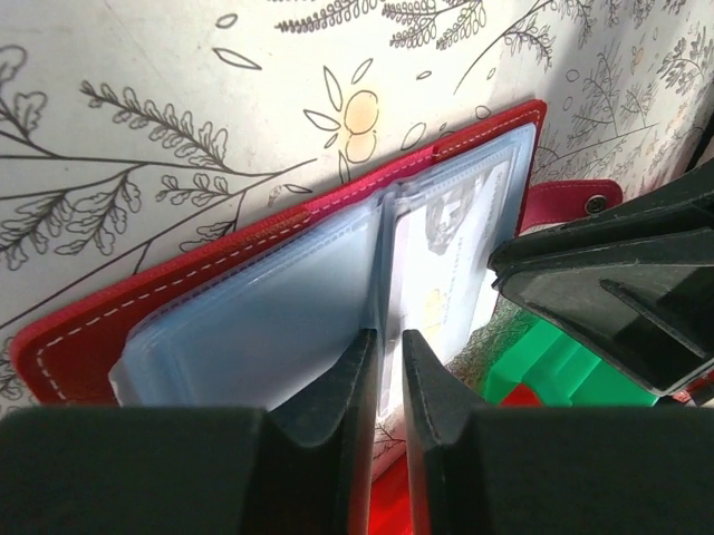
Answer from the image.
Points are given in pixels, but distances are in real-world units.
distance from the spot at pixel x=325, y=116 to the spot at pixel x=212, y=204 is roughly 30 millimeters
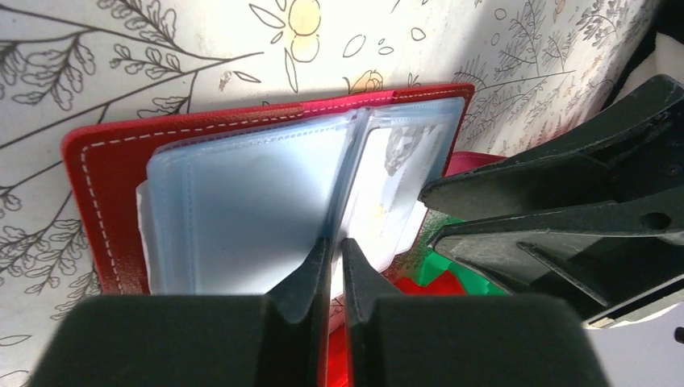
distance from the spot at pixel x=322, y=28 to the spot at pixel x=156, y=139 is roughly 54 millimeters
